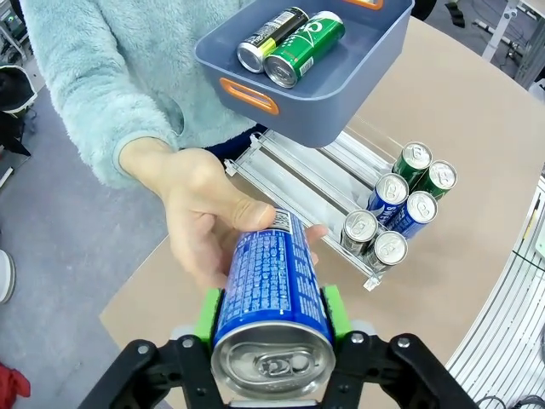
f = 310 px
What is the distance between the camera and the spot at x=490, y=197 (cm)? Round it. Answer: 56 centimeters
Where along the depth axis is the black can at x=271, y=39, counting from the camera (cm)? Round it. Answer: 36 centimeters
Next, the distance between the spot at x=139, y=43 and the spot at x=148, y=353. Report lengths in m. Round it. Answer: 0.44 meters
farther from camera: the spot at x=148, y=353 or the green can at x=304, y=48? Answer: The green can at x=304, y=48
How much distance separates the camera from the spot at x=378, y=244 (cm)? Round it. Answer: 44 centimeters
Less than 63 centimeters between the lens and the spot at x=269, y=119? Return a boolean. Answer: True
